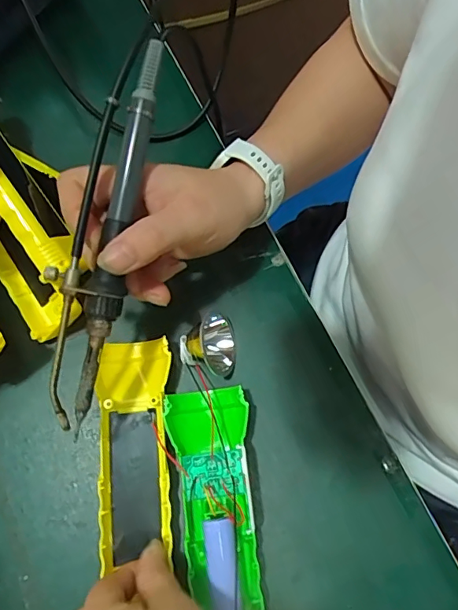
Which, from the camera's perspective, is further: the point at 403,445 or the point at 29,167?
the point at 403,445

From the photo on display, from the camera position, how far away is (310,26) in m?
0.766

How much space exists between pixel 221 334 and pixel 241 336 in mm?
16

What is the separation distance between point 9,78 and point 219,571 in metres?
0.399

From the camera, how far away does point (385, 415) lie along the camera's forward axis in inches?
15.82

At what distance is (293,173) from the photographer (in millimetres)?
342

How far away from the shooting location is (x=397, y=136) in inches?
10.25

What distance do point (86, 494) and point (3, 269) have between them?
0.167 m

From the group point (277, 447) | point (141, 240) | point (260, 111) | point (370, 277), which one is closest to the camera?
point (141, 240)

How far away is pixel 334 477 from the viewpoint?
315mm

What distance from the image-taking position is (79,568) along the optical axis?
0.982 ft

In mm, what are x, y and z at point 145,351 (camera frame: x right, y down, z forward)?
(-58, 32, 332)

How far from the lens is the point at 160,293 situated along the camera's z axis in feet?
0.918

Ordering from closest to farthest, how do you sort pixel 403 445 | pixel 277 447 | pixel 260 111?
pixel 277 447
pixel 403 445
pixel 260 111

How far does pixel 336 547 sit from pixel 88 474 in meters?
0.166

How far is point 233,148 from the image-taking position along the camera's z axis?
309 millimetres

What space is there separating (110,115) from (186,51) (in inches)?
19.81

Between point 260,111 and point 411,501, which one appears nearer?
point 411,501

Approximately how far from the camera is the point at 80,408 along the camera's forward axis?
0.262 metres

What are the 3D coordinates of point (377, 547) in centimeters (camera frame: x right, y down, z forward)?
(9.4, 15.4, 30.4)

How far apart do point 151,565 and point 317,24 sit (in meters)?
0.805

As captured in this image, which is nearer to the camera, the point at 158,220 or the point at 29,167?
the point at 158,220

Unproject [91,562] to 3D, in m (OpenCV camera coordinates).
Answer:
(-0.086, 0.161, 0.301)
